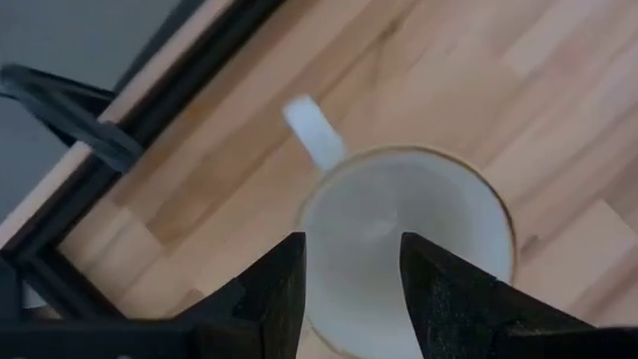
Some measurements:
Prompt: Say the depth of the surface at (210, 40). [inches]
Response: Its depth is about 10.0 in.

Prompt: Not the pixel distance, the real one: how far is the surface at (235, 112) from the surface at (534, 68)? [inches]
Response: 8.2 in

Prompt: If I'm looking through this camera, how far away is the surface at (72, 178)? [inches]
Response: The depth is 10.2 in.

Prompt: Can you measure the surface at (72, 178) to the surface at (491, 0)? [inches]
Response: ~12.3 in

